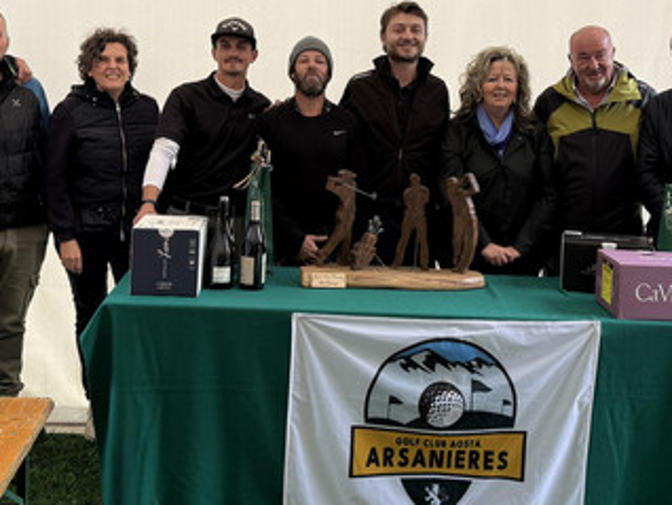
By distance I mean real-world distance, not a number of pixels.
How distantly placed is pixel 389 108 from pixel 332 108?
0.68 ft

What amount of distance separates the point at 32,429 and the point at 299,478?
790 millimetres

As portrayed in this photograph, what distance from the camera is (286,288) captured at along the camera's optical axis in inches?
120

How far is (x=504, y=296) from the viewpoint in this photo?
9.97 feet

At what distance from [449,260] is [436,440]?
2.48 ft

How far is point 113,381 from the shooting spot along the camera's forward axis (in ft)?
9.22

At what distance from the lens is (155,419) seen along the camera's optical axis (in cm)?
286

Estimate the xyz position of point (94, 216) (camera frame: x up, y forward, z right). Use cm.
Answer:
(14, 348, -88)

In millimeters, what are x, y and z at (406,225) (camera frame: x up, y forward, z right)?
(95, 3138, 235)

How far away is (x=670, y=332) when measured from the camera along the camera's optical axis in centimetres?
282

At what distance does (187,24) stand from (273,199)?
106 cm

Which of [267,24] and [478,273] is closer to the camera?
[478,273]

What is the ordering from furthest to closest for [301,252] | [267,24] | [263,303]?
[267,24], [301,252], [263,303]

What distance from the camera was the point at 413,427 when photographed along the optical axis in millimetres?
2888

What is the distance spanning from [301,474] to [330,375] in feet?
1.07

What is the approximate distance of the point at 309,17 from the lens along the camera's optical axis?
4051 millimetres

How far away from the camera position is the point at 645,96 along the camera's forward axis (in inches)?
138

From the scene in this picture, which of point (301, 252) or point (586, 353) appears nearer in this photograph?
point (586, 353)

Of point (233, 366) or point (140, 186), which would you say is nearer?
point (233, 366)

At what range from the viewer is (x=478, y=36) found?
4109mm

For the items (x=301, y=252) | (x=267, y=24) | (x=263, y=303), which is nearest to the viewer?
(x=263, y=303)

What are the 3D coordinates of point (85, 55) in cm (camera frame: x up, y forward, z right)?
(74, 349, -94)

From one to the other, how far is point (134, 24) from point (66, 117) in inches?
30.5
